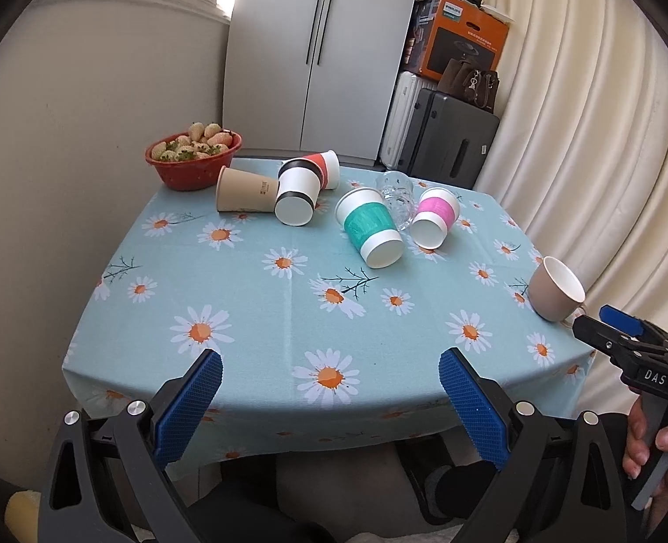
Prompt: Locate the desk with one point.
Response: [252, 316]

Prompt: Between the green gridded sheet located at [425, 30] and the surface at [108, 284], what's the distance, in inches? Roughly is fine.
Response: Not visible.

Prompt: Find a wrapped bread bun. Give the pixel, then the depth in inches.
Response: Not found.

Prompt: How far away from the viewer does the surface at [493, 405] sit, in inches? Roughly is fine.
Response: 3 in.

